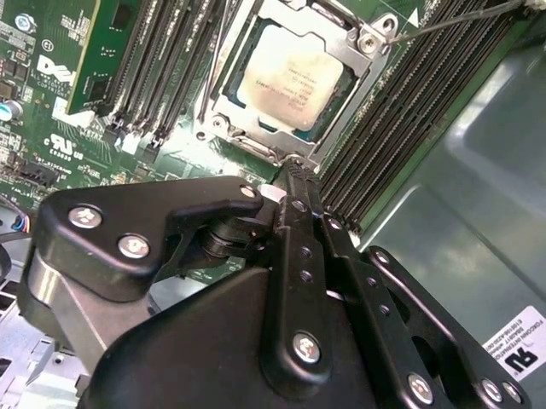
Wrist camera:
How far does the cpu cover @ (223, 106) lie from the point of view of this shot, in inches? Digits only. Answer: 6.8
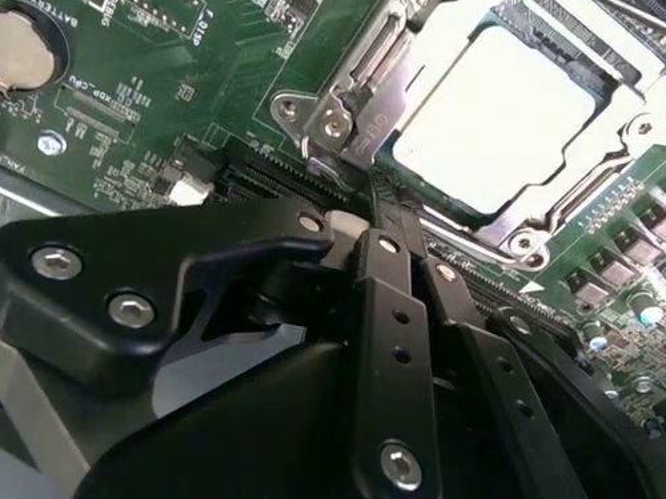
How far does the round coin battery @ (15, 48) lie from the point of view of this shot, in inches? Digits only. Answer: 5.2
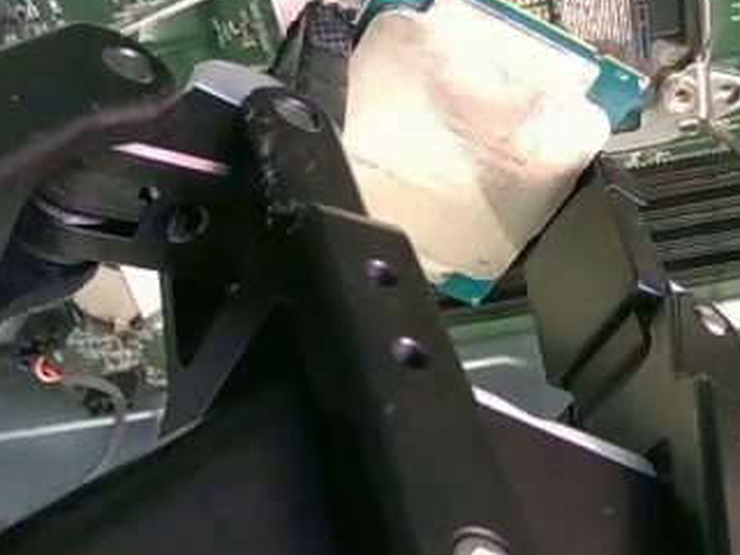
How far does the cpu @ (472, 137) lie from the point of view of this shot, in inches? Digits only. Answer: 5.6
